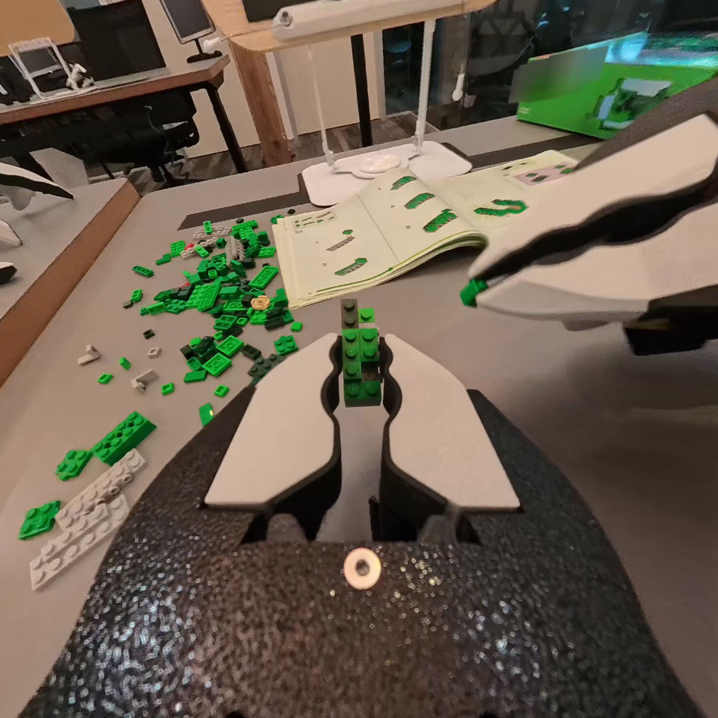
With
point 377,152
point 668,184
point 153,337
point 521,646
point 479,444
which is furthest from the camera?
point 377,152

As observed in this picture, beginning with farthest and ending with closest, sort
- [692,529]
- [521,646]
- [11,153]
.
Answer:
[11,153]
[692,529]
[521,646]

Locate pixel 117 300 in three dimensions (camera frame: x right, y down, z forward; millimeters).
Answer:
(-252, -61, 314)

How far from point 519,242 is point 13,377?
1.279 feet

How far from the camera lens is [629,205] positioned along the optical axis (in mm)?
111

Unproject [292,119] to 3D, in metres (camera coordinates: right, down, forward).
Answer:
(-0.682, -2.463, 3.093)

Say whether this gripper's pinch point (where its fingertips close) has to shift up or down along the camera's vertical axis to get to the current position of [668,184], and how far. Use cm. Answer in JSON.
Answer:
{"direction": "up", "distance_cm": 5.3}

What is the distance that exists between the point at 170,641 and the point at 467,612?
4.2 cm

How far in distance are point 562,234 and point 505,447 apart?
97 millimetres

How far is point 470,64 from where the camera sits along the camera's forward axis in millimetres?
2294

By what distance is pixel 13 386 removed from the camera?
250 millimetres

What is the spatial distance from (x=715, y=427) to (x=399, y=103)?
13.622 feet

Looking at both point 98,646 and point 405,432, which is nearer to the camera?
point 98,646

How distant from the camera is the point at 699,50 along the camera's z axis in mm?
354

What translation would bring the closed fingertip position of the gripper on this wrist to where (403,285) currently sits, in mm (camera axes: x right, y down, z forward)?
(39, -57, 126)

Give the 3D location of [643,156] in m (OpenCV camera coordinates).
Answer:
(0.106, -0.076, 0.113)

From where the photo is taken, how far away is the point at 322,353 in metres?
0.112

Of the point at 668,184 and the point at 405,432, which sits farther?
the point at 668,184

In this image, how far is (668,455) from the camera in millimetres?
152

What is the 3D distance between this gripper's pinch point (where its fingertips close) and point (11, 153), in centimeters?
213.1

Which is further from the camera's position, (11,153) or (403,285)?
(11,153)

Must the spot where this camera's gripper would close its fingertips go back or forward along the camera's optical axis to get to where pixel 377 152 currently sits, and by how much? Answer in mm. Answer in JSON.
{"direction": "forward", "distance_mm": 357}

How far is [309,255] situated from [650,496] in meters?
0.314

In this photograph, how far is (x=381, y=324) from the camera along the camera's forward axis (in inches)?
9.50

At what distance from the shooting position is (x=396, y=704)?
3.7 cm

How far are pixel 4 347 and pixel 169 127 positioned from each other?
2.318 metres

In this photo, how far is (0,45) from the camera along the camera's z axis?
1121 mm
